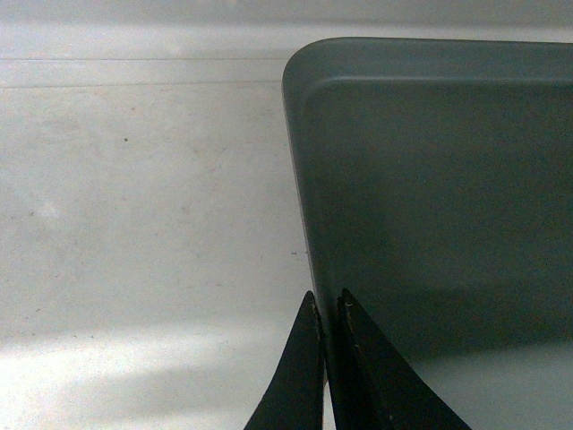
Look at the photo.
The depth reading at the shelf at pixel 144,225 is 223 millimetres.
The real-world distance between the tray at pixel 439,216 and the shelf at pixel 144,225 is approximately 173 millimetres.
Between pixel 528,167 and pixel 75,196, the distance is 254 millimetres.
